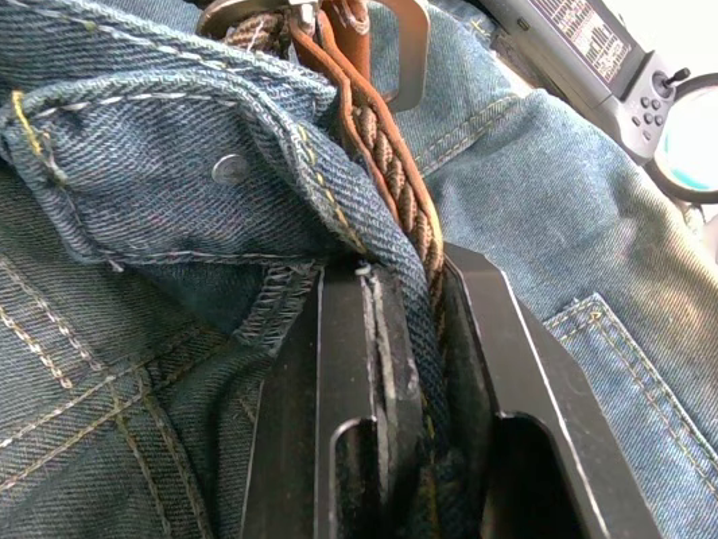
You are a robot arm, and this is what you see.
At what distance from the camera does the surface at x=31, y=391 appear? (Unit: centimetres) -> 10.4
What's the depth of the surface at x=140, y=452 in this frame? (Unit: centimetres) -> 10.9
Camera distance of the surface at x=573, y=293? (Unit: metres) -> 0.181
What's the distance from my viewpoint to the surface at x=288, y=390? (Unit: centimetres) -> 6.2
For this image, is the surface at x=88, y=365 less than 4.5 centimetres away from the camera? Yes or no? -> no
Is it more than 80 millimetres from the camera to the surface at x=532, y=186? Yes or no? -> yes
